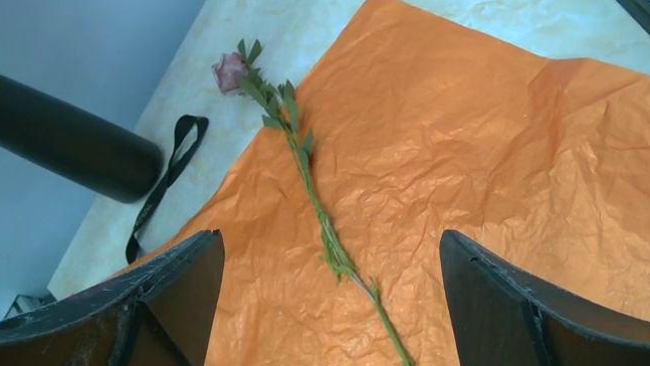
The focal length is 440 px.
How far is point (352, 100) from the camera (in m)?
0.487
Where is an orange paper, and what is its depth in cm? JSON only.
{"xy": [538, 153], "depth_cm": 33.7}
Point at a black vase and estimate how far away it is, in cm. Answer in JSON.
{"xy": [30, 123], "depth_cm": 49.6}
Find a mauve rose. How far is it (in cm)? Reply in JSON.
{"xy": [231, 67], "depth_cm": 57.4}
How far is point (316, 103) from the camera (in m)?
0.513
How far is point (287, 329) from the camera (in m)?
0.412
